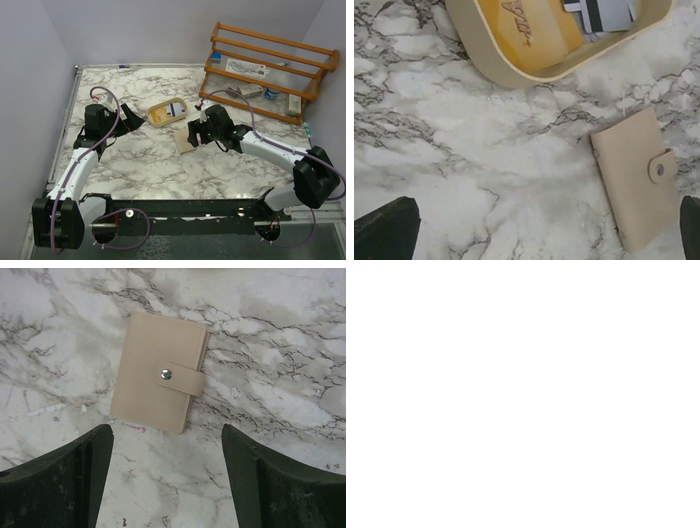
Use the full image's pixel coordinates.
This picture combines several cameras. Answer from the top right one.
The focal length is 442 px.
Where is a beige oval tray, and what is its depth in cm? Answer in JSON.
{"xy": [469, 2], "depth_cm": 25.4}
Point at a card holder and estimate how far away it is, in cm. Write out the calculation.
Location: (634, 175)
Edges: (623, 119), (659, 233)
Size in pixels = sqrt((659 - 623)^2 + (233 - 119)^2) = 120 px
Actual size: about 10.9 cm
Depth = focal length * actual size / size in pixels = 442 * 10.9 / 120 = 40.1 cm
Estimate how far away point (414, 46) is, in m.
0.27
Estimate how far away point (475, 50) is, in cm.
27.5
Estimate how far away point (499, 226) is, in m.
0.30
